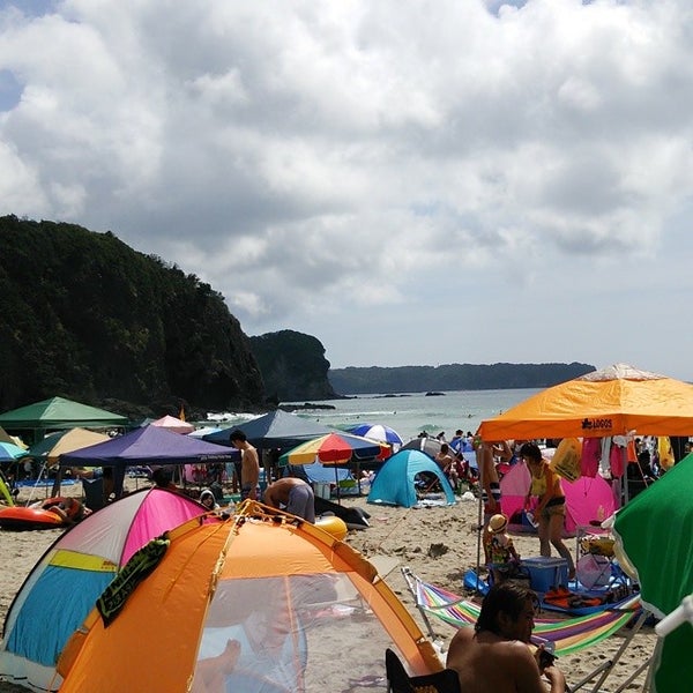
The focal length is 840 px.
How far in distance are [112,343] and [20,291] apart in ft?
31.4

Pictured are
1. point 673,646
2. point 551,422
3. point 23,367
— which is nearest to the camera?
point 673,646

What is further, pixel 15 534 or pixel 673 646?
pixel 15 534

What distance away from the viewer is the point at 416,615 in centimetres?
785

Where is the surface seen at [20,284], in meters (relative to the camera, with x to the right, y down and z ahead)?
(-28.23, -5.35, 72.94)

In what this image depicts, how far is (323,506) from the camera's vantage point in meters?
14.1

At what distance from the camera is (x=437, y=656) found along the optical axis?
5012 mm

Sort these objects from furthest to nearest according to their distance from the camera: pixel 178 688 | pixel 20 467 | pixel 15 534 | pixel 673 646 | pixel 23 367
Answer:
1. pixel 23 367
2. pixel 20 467
3. pixel 15 534
4. pixel 178 688
5. pixel 673 646

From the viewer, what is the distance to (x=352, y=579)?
5027 millimetres

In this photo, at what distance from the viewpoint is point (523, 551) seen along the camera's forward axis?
11625mm

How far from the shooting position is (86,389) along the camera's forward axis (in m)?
72.5

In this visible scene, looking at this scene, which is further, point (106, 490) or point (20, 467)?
point (20, 467)

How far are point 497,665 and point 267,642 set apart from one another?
1.57 meters

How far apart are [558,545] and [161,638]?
18.4 ft

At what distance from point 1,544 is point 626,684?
10409 millimetres

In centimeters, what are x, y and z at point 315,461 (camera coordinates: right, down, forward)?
(-61, 230, 1684)

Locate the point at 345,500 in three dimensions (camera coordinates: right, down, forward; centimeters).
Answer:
(-1, 350, 1916)

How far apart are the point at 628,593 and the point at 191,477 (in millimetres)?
16103

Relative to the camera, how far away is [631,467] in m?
15.0

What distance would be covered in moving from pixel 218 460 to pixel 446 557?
383cm

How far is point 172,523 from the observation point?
6.64m

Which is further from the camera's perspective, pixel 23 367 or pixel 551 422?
pixel 23 367

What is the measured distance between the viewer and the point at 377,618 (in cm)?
503
